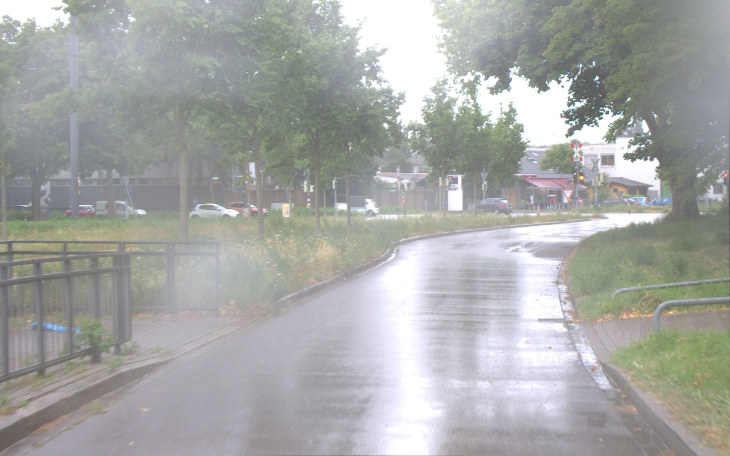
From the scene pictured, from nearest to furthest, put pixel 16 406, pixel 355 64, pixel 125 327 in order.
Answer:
1. pixel 16 406
2. pixel 125 327
3. pixel 355 64

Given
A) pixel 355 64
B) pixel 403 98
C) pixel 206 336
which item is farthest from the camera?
pixel 403 98

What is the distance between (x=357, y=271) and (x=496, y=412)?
15412 mm

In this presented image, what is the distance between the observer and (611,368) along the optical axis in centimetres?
1223

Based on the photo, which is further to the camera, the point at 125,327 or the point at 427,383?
the point at 125,327

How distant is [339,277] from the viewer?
907 inches

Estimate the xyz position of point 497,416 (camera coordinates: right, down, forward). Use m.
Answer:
(0.98, 1.40, 9.46)

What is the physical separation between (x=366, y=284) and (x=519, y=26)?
53.8 ft

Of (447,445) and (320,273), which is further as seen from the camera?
(320,273)

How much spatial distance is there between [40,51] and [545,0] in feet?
152

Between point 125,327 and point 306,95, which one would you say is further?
point 306,95

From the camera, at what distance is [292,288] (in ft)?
57.8

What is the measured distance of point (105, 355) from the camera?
449 inches

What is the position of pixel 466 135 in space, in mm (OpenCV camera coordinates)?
(4757, -4028, 59838)

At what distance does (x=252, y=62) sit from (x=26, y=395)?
11795 millimetres

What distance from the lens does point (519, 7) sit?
40328 millimetres

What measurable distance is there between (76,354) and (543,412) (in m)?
3.95

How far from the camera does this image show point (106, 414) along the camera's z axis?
9.32 m

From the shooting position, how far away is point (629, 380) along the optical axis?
10.8m

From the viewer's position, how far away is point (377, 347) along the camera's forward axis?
13.5 m

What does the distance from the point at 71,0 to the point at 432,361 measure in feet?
35.1

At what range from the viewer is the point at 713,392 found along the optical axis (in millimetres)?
9476

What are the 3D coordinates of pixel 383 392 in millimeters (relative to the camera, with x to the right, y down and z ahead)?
(168, 1359, 10517)
